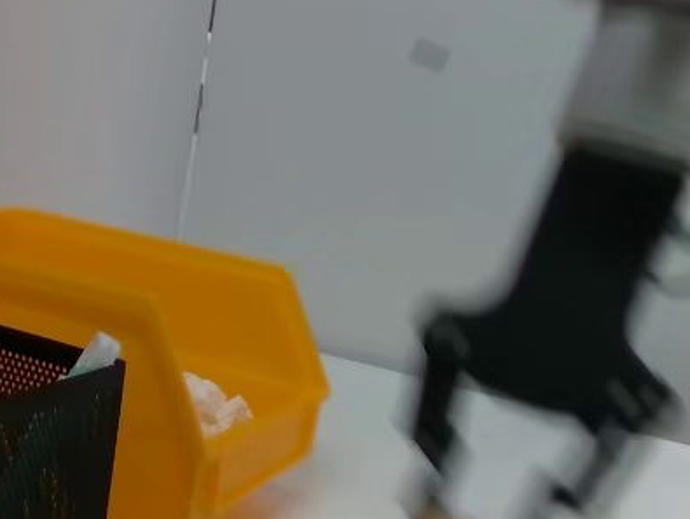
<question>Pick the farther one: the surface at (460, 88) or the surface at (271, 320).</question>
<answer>The surface at (460, 88)</answer>
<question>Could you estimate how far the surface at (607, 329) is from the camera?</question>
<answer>37.5 centimeters</answer>
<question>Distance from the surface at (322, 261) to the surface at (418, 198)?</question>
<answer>10.0 centimeters</answer>
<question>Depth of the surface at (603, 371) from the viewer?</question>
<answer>37.5 centimeters</answer>
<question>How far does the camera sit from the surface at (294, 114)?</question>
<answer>91.1 centimeters</answer>
